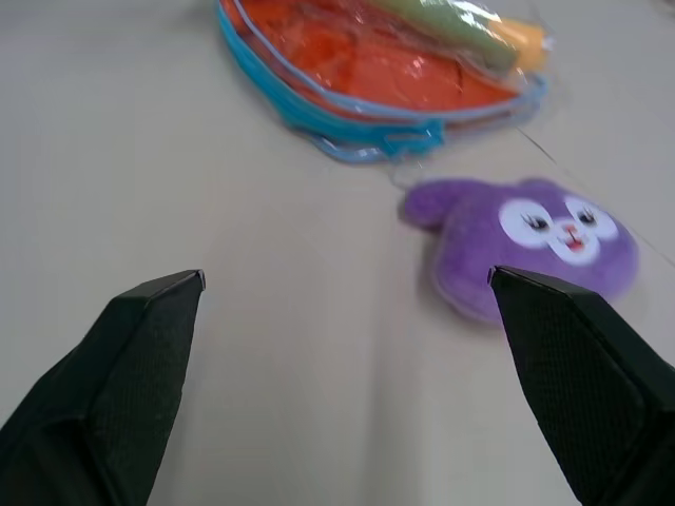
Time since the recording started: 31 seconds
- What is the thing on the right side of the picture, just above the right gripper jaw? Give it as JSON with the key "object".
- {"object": "purple plush toy with a smiling face"}
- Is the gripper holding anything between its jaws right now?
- No, the space between the jaws is empty.
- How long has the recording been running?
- 31 seconds
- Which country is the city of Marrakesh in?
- Morocco
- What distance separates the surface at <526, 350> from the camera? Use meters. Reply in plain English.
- The surface at <526, 350> sits 0.09 m from the camera.
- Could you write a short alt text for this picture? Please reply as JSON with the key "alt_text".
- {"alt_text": "A robot gripper's two dark jaws over a pale surface, with a soft toy and a colourful clear plastic pouch nearby."}
